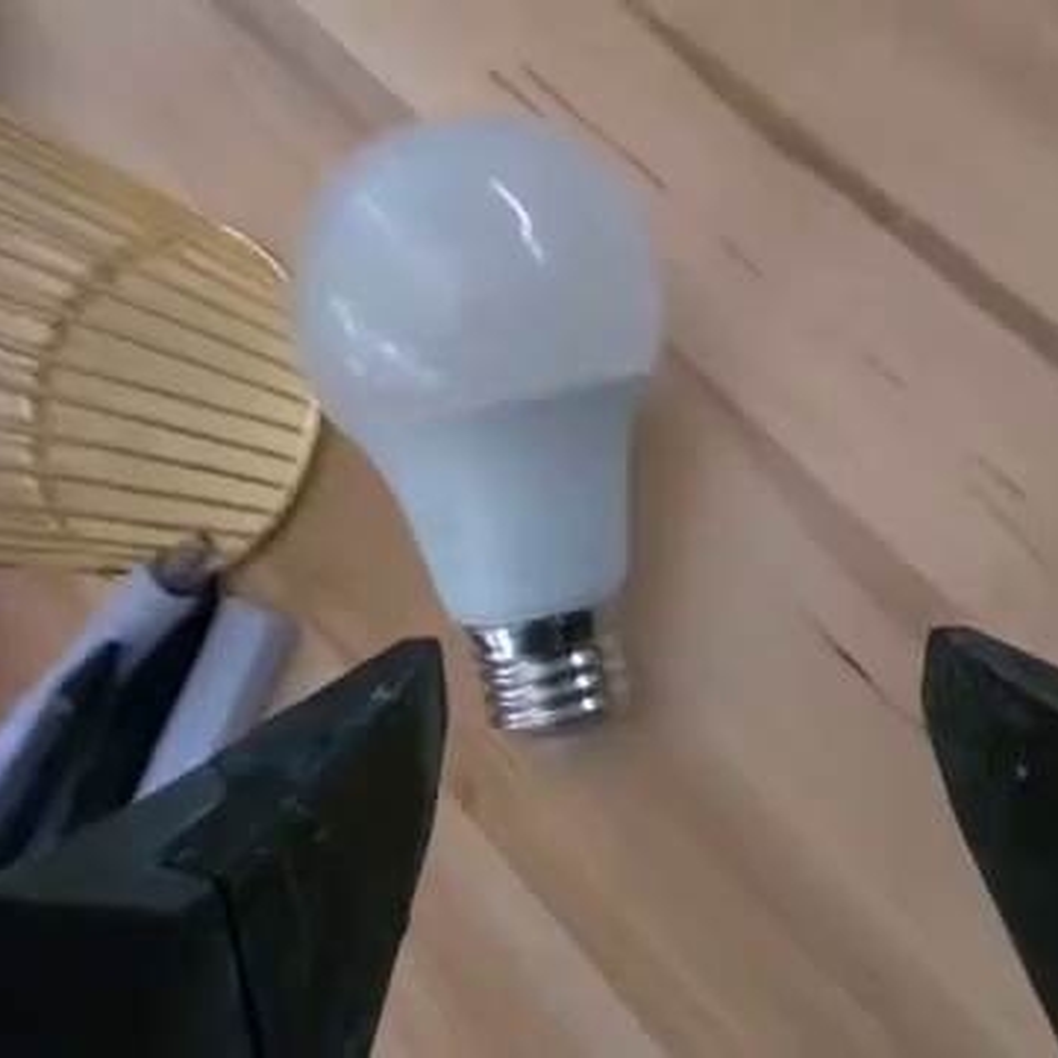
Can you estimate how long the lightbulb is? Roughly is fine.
3 in.

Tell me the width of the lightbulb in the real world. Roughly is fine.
2 in.

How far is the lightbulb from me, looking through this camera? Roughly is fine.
5 in.

